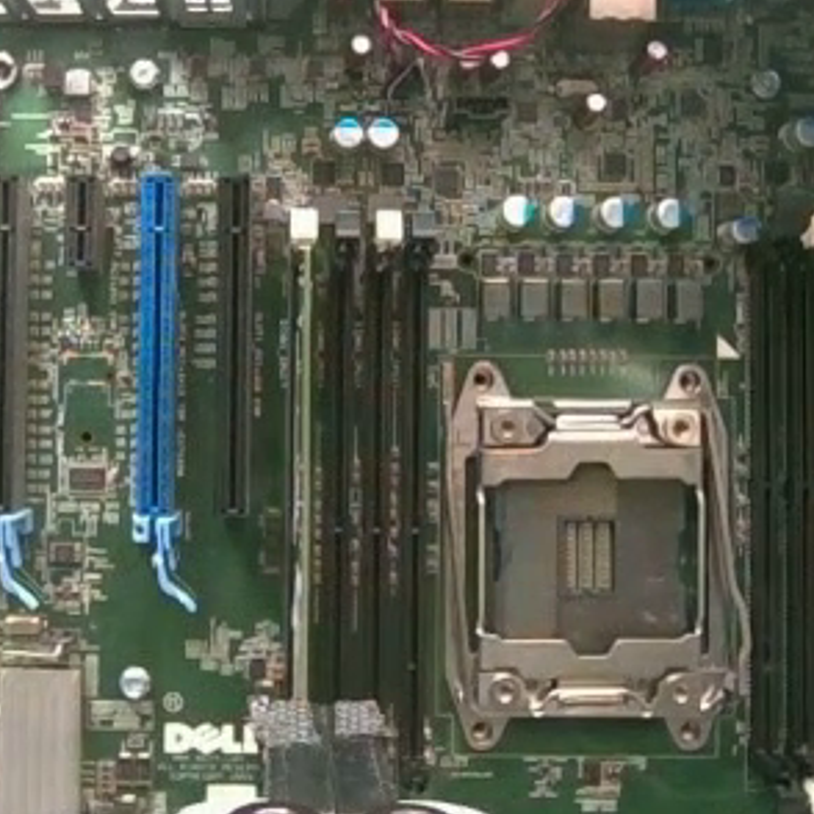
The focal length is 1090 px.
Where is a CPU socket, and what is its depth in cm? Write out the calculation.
Position in the image: (585, 563)
Endpoints: (589, 717), (593, 401)
Span in the image = √((593 − 589)² + (717 − 401)²) = 316 px
True span ≈ 8.3 cm
Distance from the camera = focal length × true span / span in the image = 1090 × 8.3 / 316 = 28.6 cm
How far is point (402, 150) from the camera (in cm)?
29.8
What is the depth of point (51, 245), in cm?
29.8
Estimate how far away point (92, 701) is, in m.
0.292
